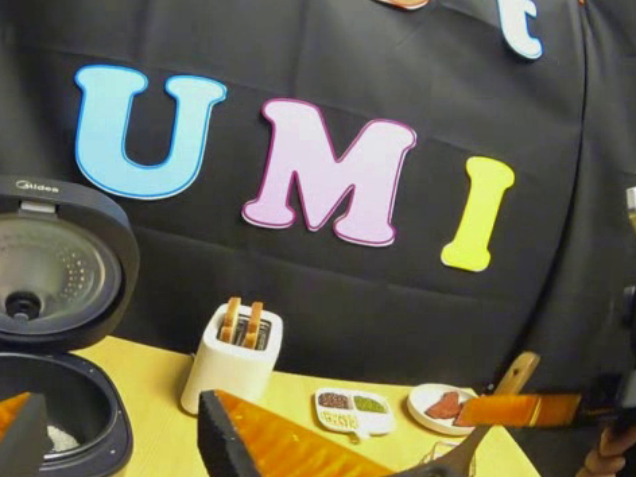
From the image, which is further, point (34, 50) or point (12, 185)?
point (34, 50)

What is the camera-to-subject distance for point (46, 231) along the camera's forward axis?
35.7 cm

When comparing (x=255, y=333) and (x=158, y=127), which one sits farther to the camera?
(x=158, y=127)

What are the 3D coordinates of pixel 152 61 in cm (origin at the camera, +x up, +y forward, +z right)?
(44.6, 83.8, -33.8)

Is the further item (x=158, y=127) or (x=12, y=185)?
(x=158, y=127)

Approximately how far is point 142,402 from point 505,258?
0.94m

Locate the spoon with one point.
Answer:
(511, 376)

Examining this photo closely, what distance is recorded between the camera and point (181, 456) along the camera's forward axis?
55.0 centimetres

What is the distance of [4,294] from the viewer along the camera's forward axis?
1.268 ft

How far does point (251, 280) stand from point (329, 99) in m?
0.49

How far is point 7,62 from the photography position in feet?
2.46

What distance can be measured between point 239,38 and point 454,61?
0.54m

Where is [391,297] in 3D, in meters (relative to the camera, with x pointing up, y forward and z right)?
(-0.157, 1.045, 0.186)

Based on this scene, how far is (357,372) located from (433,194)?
1.678 ft

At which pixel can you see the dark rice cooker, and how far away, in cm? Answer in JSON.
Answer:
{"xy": [100, 461], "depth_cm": 31.4}

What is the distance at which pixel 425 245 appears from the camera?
1039 mm

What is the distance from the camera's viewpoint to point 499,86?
1016 mm

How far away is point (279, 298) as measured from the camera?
39.18 inches

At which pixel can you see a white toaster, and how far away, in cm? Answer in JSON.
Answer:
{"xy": [232, 365], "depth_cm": 65.0}

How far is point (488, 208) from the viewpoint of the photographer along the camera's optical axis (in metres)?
1.06
